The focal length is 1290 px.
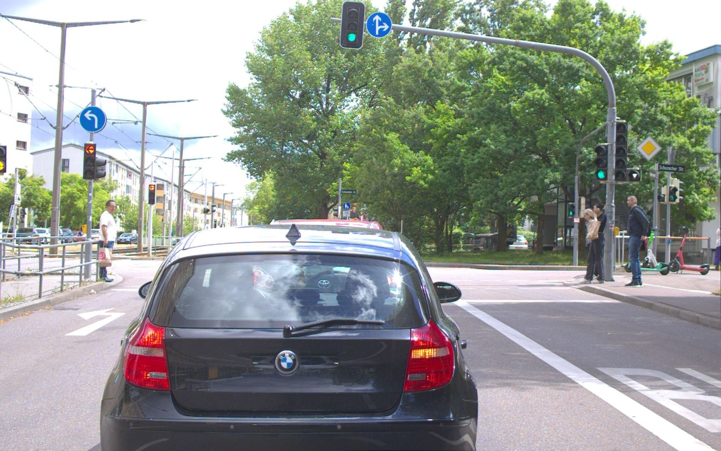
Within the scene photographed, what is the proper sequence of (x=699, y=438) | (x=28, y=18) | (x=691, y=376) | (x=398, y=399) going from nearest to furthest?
(x=398, y=399), (x=699, y=438), (x=691, y=376), (x=28, y=18)

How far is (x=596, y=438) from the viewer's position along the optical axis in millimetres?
8834

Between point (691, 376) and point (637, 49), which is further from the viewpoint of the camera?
point (637, 49)

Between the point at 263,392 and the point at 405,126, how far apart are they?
222 feet

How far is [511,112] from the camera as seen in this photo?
58.3m

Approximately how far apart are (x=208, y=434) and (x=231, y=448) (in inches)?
6.0

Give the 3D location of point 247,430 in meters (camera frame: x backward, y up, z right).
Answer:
(-5.27, -0.85, -0.45)

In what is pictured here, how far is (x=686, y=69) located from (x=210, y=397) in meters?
55.2

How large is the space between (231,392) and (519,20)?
218ft

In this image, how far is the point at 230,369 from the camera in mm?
5375

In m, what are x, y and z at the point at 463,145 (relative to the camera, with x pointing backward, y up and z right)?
(-63.96, 3.74, 5.23)

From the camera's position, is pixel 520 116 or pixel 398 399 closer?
pixel 398 399

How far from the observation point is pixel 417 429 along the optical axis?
522 cm

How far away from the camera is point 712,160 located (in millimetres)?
56280

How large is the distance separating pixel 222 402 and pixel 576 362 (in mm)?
8827

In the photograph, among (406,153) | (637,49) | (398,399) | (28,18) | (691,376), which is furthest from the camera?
(406,153)

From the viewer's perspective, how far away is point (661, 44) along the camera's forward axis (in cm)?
5754

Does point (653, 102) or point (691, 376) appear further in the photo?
point (653, 102)

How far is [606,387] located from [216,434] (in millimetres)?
6860

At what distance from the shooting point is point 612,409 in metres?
10.2

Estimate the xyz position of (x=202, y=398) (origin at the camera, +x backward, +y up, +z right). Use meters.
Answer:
(-5.34, -0.73, -0.65)

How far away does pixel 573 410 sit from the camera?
10.1 m

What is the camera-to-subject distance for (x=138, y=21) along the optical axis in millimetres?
53079
